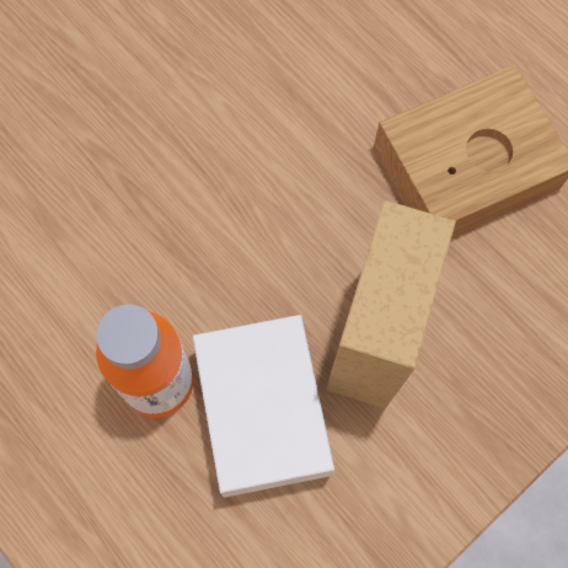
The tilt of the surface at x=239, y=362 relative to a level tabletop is 0 deg.
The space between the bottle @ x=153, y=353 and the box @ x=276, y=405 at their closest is 0.5 centimeters.
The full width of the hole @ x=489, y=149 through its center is 3.0 centimeters.
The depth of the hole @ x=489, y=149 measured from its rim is 1.1 centimeters.
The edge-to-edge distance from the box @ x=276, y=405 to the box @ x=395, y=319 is 0.8 centimeters.
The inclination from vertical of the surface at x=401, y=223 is 90 deg.
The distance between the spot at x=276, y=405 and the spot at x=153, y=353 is 10.0 centimeters.
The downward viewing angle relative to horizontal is 73 deg.
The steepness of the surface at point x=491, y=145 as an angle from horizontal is 1 deg.
